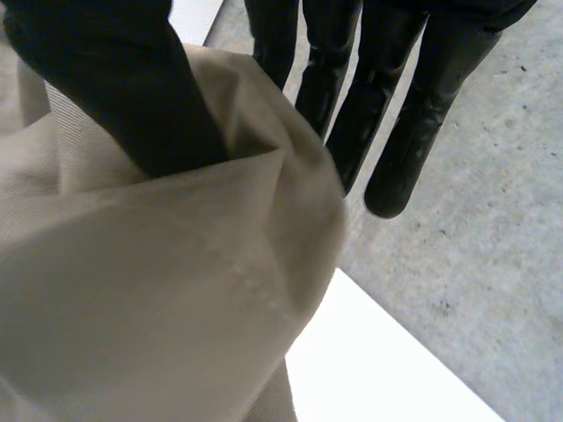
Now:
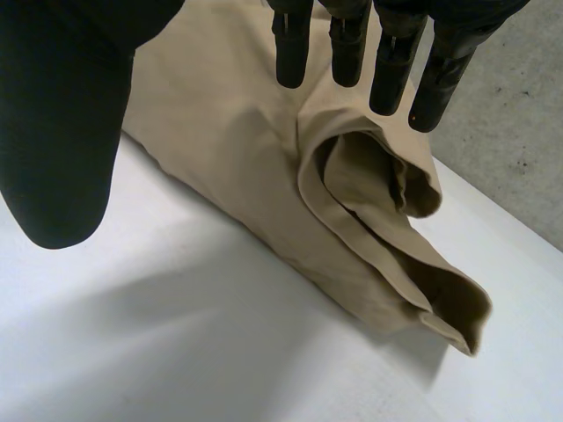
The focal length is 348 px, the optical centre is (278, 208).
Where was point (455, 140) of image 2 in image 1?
[379, 271]
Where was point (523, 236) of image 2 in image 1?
[449, 391]
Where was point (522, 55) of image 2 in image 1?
[436, 195]
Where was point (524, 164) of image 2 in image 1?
[447, 305]
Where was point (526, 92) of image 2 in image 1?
[443, 231]
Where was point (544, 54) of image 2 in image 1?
[456, 196]
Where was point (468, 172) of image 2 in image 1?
[393, 307]
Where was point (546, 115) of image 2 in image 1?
[463, 257]
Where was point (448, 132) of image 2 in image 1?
[372, 261]
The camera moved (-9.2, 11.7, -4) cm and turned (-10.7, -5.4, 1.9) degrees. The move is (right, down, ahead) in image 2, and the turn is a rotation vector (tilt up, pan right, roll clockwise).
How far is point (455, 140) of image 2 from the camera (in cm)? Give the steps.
In image 1: (379, 271)
Lens distortion: small
Without the rotation = (379, 271) rotated by (10.7, 5.4, -1.9) degrees = (415, 202)
Disparity in y = 202 − 140 = 62 px
Pixels from centre = 202 − 208 = -6 px
Depth = (focal length × move down − pixels from centre × move ahead) ÷ disparity = (348 × 11.7 − (-6) × (-4)) ÷ 62 = (4071.6 − 24) ÷ 62 = 4047.6 ÷ 62 = 65.3 cm
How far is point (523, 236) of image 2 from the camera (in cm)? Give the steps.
In image 1: (449, 391)
Lens distortion: small
Without the rotation = (449, 391) rotated by (10.7, 5.4, -1.9) degrees = (482, 316)
Disparity in y = 316 − 236 = 80 px
Pixels from centre = 316 − 208 = 108 px
Depth = (focal length × move down − pixels from centre × move ahead) ÷ disparity = (348 × 11.7 − 108 × (-4)) ÷ 80 = (4071.6 − (-432)) ÷ 80 = 4503.6 ÷ 80 = 56.3 cm
